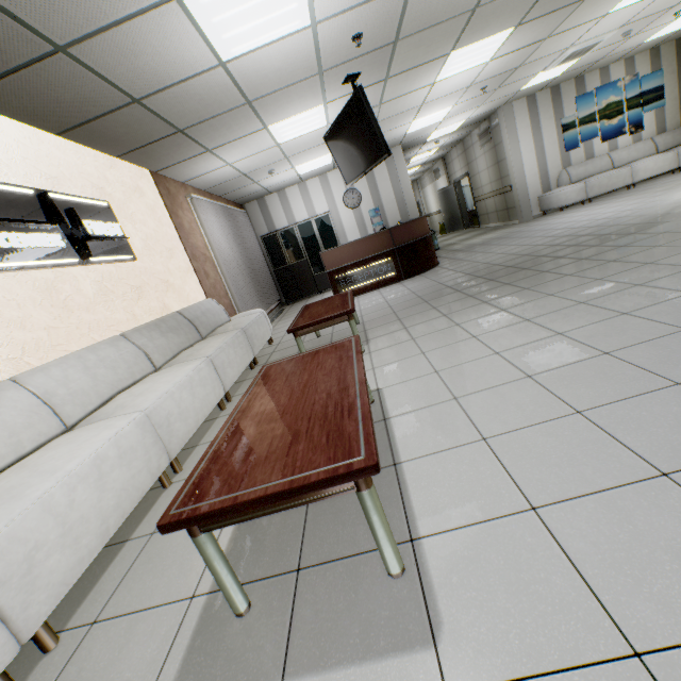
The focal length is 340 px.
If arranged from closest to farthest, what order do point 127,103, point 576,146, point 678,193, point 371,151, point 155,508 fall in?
point 155,508 < point 127,103 < point 371,151 < point 678,193 < point 576,146

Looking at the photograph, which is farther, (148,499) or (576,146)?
(576,146)

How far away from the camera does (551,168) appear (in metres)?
10.0

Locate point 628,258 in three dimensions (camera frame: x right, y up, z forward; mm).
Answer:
(3281, 940, 3881)

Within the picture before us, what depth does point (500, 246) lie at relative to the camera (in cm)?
768

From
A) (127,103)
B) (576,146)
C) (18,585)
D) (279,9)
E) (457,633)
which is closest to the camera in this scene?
(457,633)

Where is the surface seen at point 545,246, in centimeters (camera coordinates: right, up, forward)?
(363, 167, 604)

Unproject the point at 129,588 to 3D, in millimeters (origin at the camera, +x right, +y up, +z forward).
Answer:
(-1041, -1224, 1678)

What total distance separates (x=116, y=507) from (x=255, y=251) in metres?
8.59

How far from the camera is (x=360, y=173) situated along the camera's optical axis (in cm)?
520

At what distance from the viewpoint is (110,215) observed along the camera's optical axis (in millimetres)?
4098

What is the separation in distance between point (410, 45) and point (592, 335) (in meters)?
4.41

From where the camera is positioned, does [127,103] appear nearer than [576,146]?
Yes

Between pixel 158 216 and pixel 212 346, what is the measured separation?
2.76m

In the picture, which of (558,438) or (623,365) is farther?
(623,365)

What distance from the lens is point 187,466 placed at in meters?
2.70

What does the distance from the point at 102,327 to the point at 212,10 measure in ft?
9.86

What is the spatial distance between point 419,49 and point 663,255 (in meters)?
4.01

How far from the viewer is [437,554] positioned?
4.28 ft

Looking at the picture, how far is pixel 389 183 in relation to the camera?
10211 millimetres

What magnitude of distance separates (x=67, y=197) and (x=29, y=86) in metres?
0.93

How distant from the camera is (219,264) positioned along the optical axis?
6.91 metres

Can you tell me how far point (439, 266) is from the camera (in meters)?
7.89
